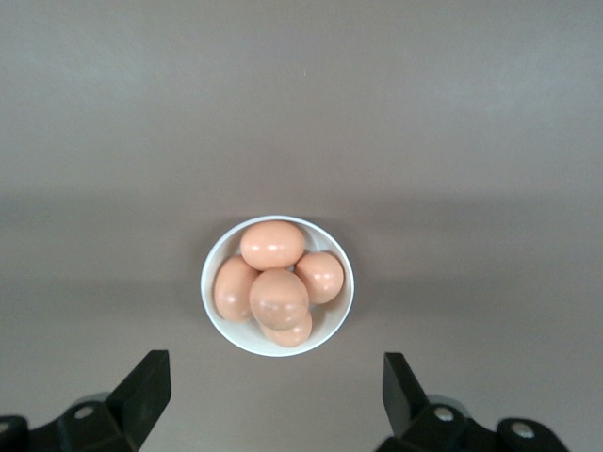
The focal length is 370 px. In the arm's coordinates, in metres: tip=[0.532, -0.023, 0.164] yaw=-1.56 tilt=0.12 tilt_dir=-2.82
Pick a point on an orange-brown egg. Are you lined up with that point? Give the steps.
Orange-brown egg: at (279, 301)
Spot straight below the gripper: (282, 283)
Gap right in the picture ≈ -0.002 m
Gap up in the picture ≈ -0.011 m
Picture right, in the arm's axes = (cos(yaw), sin(yaw)) = (cos(-1.56), sin(-1.56)) = (0.011, -1.000)
Picture up, in the arm's axes = (-sin(yaw), cos(yaw)) = (1.000, 0.011)
Move = gap right · picture right + gap up · picture up = -0.002 · (0.011, -1.000) + (-0.011) · (1.000, 0.011) = (-0.011, 0.002) m
New position = tip + move = (0.532, -0.023) + (-0.011, 0.002) = (0.521, -0.021) m
Distance to move = √((-0.011)² + 0.002²) = 0.011 m
Lined up (within 0.02 m)? 0.011 < 0.02, so yes
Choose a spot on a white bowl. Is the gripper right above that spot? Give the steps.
White bowl: at (246, 334)
Spot straight below the gripper: (282, 283)
Gap right in the picture ≈ -0.031 m
Gap up in the picture ≈ -0.059 m
Picture right, in the arm's axes = (cos(yaw), sin(yaw)) = (cos(-1.56), sin(-1.56)) = (0.011, -1.000)
Picture up, in the arm's axes = (-sin(yaw), cos(yaw)) = (1.000, 0.011)
Move = gap right · picture right + gap up · picture up = -0.031 · (0.011, -1.000) + (-0.059) · (1.000, 0.011) = (-0.059, 0.030) m
New position = tip + move = (0.532, -0.023) + (-0.059, 0.030) = (0.473, 0.007) m
Distance to move = √((-0.059)² + 0.030²) = 0.066 m
Lined up (within 0.02 m)? 0.066 ≥ 0.02, so no
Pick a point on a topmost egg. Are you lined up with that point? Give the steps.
Topmost egg: at (270, 244)
Spot straight below the gripper: (282, 283)
Gap right in the picture ≈ -0.008 m
Gap up in the picture ≈ 0.021 m
Picture right, in the arm's axes = (cos(yaw), sin(yaw)) = (cos(-1.56), sin(-1.56)) = (0.011, -1.000)
Picture up, in the arm's axes = (-sin(yaw), cos(yaw)) = (1.000, 0.011)
Move = gap right · picture right + gap up · picture up = -0.008 · (0.011, -1.000) + 0.021 · (1.000, 0.011) = (0.021, 0.008) m
New position = tip + move = (0.532, -0.023) + (0.021, 0.008) = (0.553, -0.015) m
Distance to move = √(0.021² + 0.008²) = 0.022 m
Lined up (within 0.02 m)? 0.022 ≥ 0.02, so no
